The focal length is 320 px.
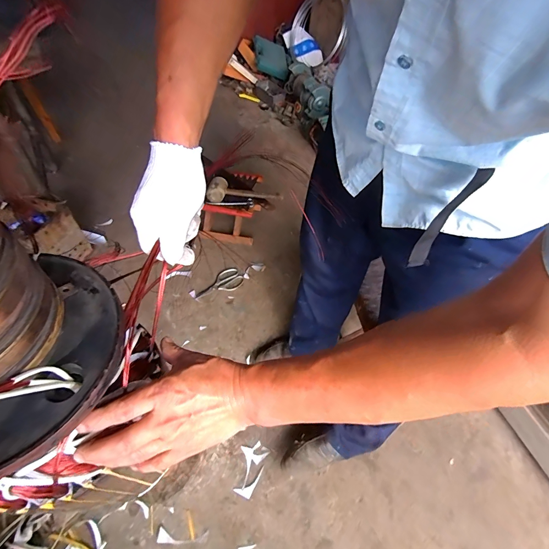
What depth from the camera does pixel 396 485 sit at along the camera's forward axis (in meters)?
0.87

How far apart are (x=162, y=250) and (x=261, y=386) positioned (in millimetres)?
189

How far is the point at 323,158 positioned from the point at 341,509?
0.89 meters

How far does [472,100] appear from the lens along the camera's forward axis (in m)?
0.20

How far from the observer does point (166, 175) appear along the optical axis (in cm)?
33.8

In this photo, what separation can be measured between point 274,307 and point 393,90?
958 mm

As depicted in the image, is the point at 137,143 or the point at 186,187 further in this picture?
the point at 137,143

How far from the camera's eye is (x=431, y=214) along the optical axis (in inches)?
17.16

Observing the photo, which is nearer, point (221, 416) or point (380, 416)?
point (380, 416)

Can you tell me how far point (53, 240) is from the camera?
3.506 ft

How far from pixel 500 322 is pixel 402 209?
27.0 cm

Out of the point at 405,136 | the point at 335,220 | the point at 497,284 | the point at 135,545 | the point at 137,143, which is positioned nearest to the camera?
the point at 497,284

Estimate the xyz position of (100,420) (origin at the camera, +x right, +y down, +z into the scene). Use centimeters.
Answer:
(-15.9, 13.4, 29.1)

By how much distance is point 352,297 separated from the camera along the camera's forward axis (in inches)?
33.45

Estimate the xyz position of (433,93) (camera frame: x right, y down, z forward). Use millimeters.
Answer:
(120, -136, 240)

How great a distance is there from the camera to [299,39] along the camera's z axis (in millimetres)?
1893

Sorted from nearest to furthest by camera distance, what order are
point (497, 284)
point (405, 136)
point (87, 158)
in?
1. point (497, 284)
2. point (405, 136)
3. point (87, 158)

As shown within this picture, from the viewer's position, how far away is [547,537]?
81.5cm

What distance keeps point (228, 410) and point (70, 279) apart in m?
0.22

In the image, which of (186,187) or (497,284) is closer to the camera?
(497,284)

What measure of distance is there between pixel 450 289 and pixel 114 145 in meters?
1.86

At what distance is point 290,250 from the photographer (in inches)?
52.64

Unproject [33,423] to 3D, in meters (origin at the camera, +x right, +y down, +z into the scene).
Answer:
(-0.194, 0.120, 0.255)
